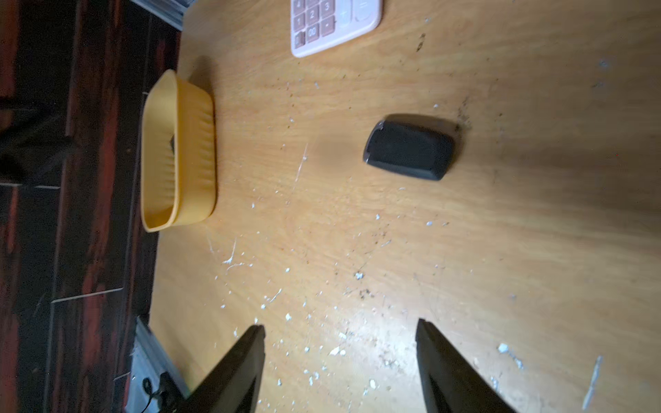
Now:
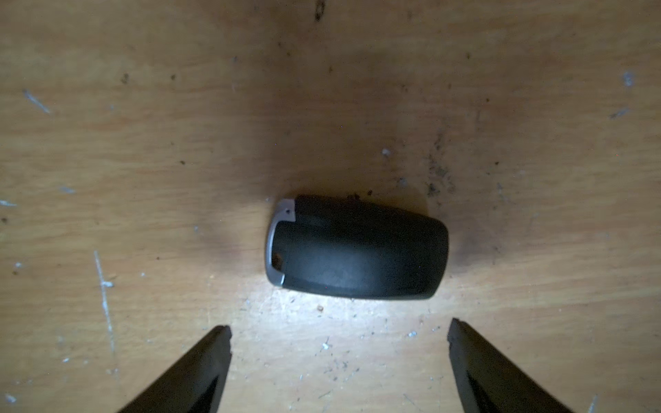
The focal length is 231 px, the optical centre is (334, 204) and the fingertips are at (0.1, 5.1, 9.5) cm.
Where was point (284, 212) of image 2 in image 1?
[379, 125]
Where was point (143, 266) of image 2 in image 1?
[319, 153]
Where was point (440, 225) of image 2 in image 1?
[450, 137]
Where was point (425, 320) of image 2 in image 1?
[439, 215]
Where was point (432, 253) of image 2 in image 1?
[440, 149]
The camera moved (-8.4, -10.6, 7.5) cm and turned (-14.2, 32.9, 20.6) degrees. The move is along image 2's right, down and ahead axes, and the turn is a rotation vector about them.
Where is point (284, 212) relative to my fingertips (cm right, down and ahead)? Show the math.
In image 1: (379, 125)
Lens distortion: small, but non-square pixels can throw off triangulation
Depth by eye ≈ 9.2 cm
Right of the camera = (x - centre x) * depth / focal length = (284 - 334) * 9.2 / 231 = -2.0 cm
Down from the camera = (y - centre y) * depth / focal length = (212 - 204) * 9.2 / 231 = 0.3 cm
Offset = (right, down, depth) - fingertips = (-2.0, 0.3, 9.2) - (0.1, 5.1, 9.5) = (-2.1, -4.8, -0.3) cm
Between the fingers? no
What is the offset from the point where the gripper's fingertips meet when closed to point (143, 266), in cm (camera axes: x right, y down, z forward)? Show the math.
In image 1: (319, 153)
Lens distortion: small
Without the rotation = (319, 153) rotated by (14.2, -32.9, -20.6) degrees = (114, 105)
Parallax in y = 105 - 266 = -161 px
Pixels from centre = 105 - 204 = -99 px
Depth = (focal length * move down - pixels from centre * move ahead) / parallax = (231 * (-10.6) - (-99) * 7.5) / (-161) = (-2448.6 - (-742.5)) / (-161) = -1706.1 / (-161) = 10.6 cm
Right of the camera = (x - centre x) * depth / focal length = (143 - 334) * 10.6 / 231 = -8.8 cm
Down from the camera = (y - centre y) * depth / focal length = (266 - 204) * 10.6 / 231 = 2.8 cm
Offset = (right, down, depth) - fingertips = (-8.8, 2.8, 10.6) - (0.1, 5.1, 9.5) = (-8.9, -2.3, 1.1) cm
Between the fingers? no
